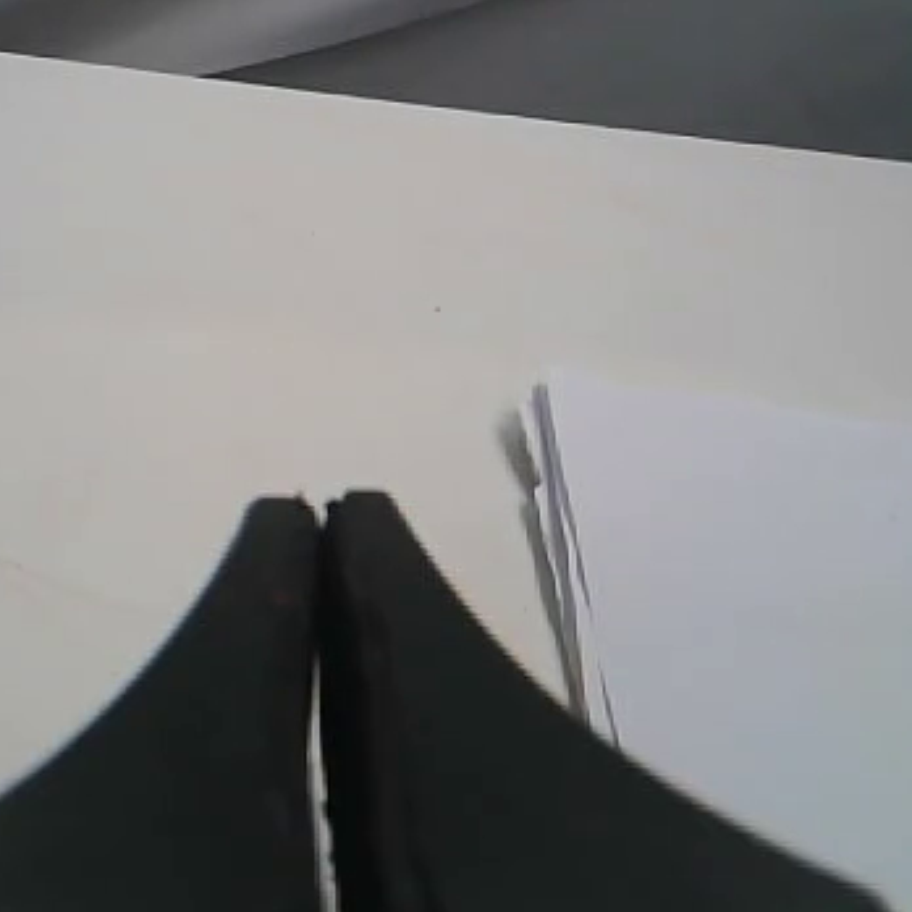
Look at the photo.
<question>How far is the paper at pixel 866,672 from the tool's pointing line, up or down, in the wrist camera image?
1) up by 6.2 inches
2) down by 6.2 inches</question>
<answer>2</answer>
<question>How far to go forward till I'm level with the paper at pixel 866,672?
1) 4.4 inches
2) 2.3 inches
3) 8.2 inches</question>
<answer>3</answer>
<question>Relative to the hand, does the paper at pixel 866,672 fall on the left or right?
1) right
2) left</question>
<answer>1</answer>
